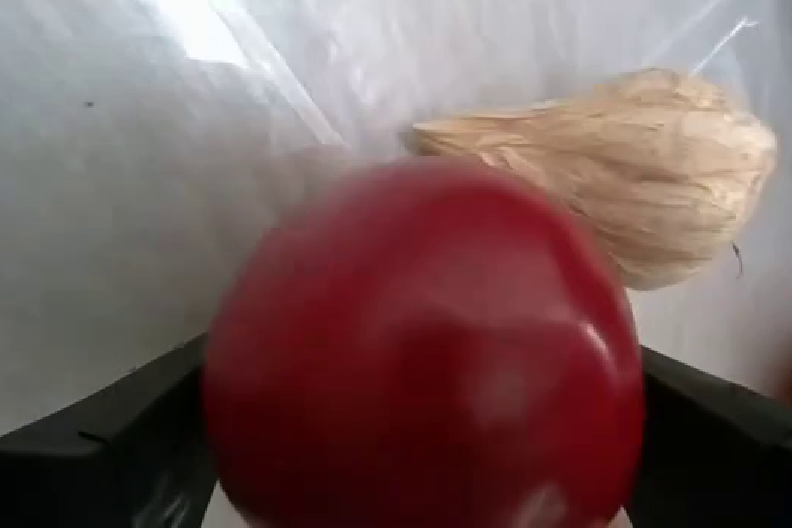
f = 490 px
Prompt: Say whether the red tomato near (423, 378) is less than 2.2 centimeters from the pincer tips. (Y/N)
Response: N

